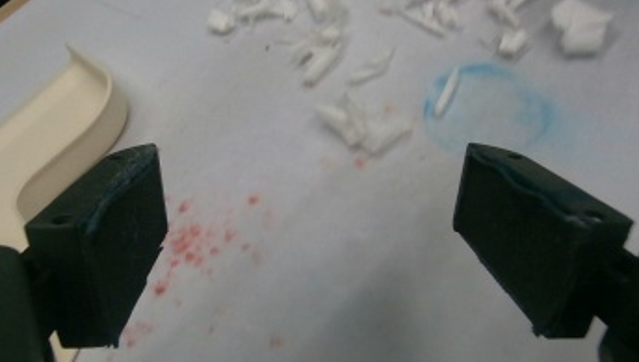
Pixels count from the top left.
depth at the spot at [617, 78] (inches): 6.3
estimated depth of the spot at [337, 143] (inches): 6.8
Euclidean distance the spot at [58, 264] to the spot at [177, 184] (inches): 4.5
